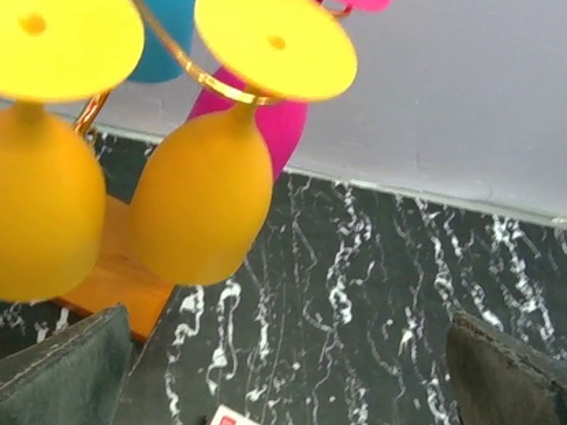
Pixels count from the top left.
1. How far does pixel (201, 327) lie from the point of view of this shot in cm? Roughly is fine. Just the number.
52
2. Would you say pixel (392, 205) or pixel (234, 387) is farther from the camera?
pixel (392, 205)
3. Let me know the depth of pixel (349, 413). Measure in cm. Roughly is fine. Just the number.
52
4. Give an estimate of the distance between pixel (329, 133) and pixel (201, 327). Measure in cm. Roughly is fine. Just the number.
30
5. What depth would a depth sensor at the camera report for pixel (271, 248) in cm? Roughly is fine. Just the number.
60
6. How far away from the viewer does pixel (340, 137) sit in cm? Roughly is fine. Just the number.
69
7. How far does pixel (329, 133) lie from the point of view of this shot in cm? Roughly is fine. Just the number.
68
